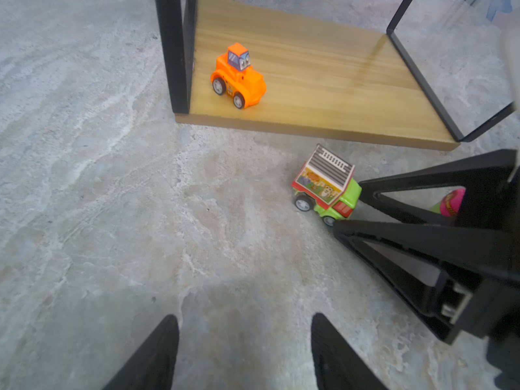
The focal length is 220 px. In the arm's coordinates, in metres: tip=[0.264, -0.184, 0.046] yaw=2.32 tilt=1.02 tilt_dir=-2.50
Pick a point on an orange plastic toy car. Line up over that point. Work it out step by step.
Orange plastic toy car: pixel (237, 75)
Going straight down, the gripper lands at: (232, 329)
Gap right in the image: about -0.004 m
Gap up in the image: about 0.168 m
Image right, in the arm's axes = (cos(yaw), sin(yaw)) = (cos(2.32), sin(2.32)) = (-0.681, 0.732)
Image up, in the arm's axes = (-sin(yaw), cos(yaw)) = (-0.732, -0.681)
Move = gap right * image right + gap up * image up = -0.004 * (-0.681, 0.732) + 0.168 * (-0.732, -0.681) = (-0.120, -0.117) m
Goal = tip + move = (0.264, -0.184) + (-0.120, -0.117) = (0.144, -0.301) m
Length of the move = sqrt((-0.120)^2 + (-0.117)^2) = 0.168 m
Already lined up (within 0.02 m)? 0.168 >= 0.02, so no
